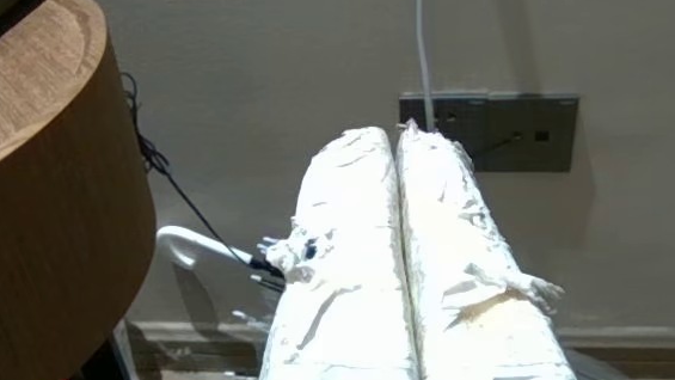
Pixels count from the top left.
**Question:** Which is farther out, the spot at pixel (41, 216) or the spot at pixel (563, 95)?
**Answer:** The spot at pixel (563, 95).

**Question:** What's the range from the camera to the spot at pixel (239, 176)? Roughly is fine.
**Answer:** About 0.86 meters.

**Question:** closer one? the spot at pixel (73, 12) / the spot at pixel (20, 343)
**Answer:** The spot at pixel (20, 343).

